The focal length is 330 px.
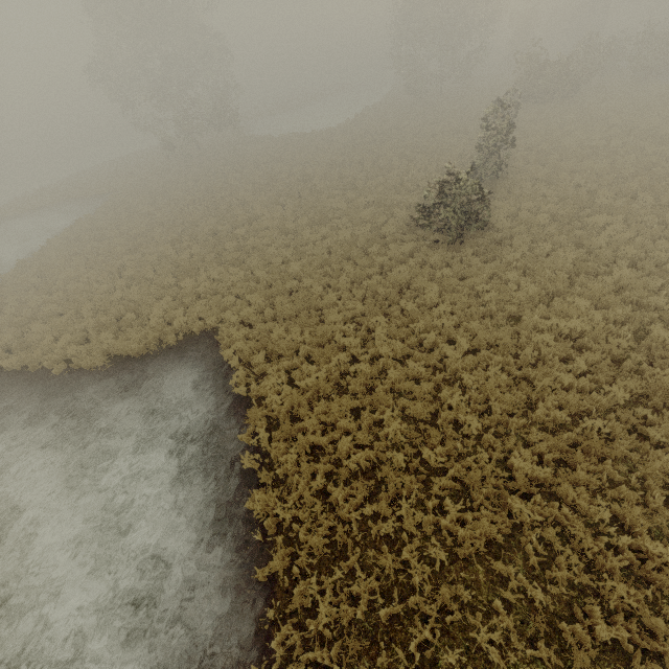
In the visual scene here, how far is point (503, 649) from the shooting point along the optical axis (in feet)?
17.7

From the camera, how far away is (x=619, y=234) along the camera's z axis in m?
12.5

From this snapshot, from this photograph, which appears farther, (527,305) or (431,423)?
(527,305)

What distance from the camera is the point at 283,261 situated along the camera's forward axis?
16.8 m

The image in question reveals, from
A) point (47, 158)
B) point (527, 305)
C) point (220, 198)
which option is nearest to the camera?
point (527, 305)

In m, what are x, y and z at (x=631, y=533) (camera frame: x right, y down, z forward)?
(5.52, 3.70, 6.21)

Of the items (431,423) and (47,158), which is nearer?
(431,423)

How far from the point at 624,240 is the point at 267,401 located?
13809mm

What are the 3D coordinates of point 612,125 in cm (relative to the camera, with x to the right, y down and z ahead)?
(1801, -1353, 2170)

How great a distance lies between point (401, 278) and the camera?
42.1 feet

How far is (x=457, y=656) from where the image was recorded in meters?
5.29

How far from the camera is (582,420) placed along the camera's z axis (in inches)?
314

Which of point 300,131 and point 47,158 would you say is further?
point 47,158

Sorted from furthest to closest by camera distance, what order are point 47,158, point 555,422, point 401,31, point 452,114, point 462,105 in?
point 47,158 → point 401,31 → point 462,105 → point 452,114 → point 555,422

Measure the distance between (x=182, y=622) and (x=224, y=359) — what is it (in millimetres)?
6936

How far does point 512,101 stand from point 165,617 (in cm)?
2849

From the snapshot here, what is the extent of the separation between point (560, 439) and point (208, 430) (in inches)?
356

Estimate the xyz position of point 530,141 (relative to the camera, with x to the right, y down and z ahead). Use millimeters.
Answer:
(13284, -13072, 22672)

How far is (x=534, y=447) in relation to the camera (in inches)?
295

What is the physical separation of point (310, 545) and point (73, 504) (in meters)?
6.89

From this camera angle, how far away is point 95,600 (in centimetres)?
722

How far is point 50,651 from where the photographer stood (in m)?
6.71
